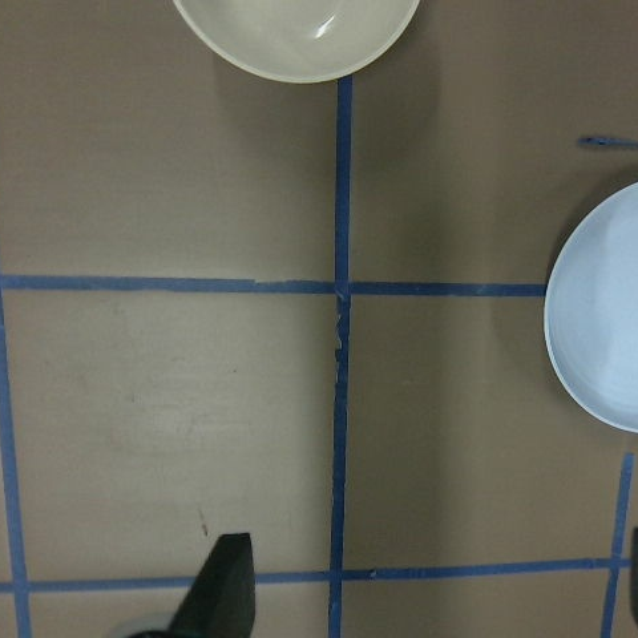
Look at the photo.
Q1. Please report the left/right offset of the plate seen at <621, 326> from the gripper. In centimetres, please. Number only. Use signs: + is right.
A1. 16.6

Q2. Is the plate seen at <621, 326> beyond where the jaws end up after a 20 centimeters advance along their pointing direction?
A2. Yes

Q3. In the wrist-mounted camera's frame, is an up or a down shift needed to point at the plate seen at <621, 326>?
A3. up

